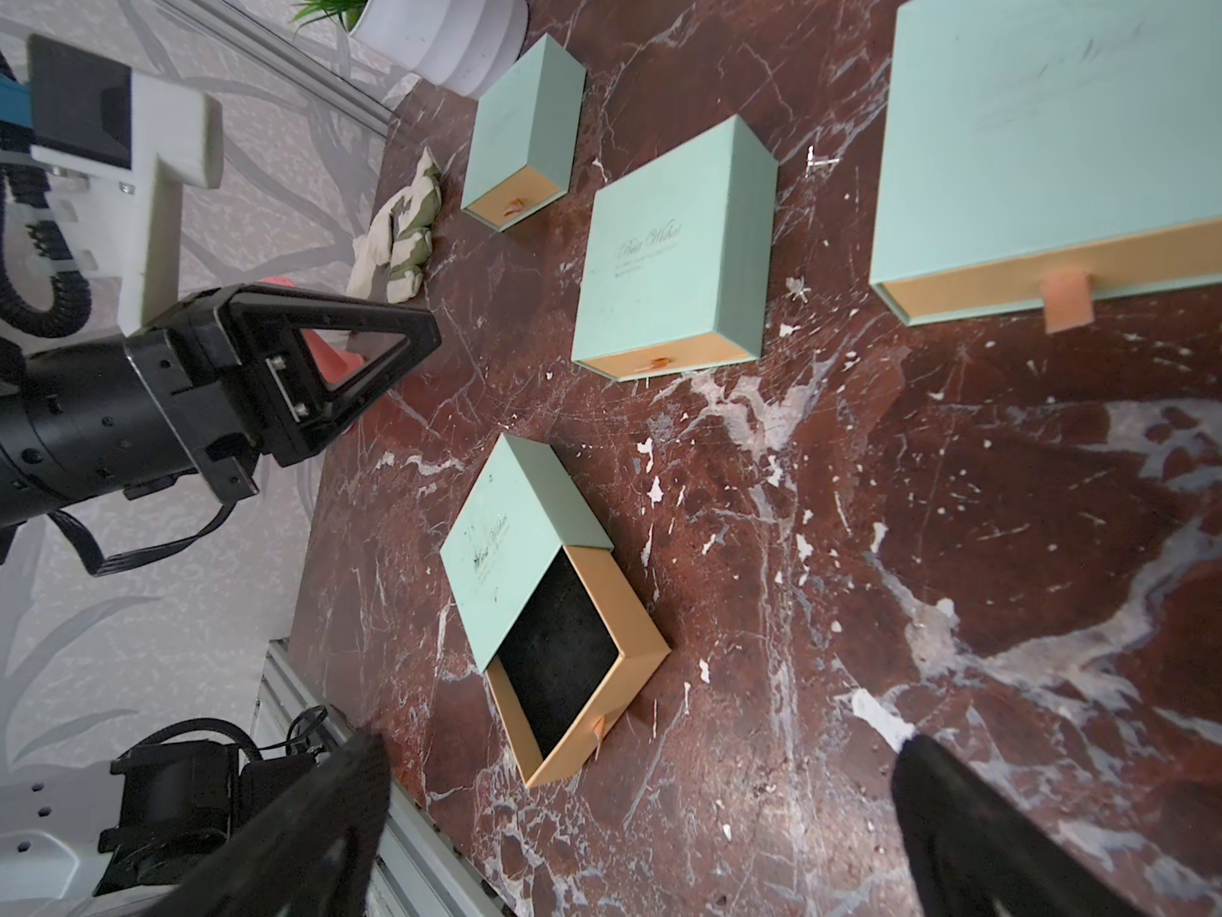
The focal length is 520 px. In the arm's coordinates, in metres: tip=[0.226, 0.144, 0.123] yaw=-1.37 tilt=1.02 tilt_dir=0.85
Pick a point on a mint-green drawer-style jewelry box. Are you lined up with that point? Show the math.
Mint-green drawer-style jewelry box: pixel (509, 539)
Spot straight below the gripper: (877, 696)
Offset right in the image ≈ -0.172 m
Offset up in the image ≈ 0.061 m
Image right, in the arm's axes = (cos(yaw), sin(yaw)) = (cos(-1.37), sin(-1.37)) = (0.199, -0.980)
Image up, in the arm's axes = (-sin(yaw), cos(yaw)) = (0.980, 0.199)
Move = offset right · image right + offset up · image up = -0.172 · (0.199, -0.980) + 0.061 · (0.980, 0.199) = (0.026, 0.181) m
New position = tip + move = (0.226, 0.144) + (0.026, 0.181) = (0.252, 0.325) m
Distance to move = √(0.026² + 0.181²) = 0.183 m
Lined up (within 0.02 m)? 0.183 ≥ 0.02, so no
